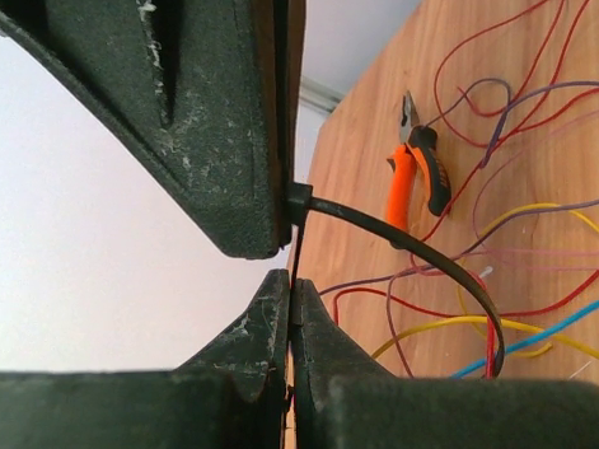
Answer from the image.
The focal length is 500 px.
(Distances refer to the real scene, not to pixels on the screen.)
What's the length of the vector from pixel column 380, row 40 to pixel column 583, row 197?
539 millimetres
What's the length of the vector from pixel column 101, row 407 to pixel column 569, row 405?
32 millimetres
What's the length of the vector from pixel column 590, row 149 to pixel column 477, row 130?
113 millimetres
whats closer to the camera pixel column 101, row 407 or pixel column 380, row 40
pixel column 101, row 407
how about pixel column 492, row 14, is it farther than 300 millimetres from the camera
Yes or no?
yes
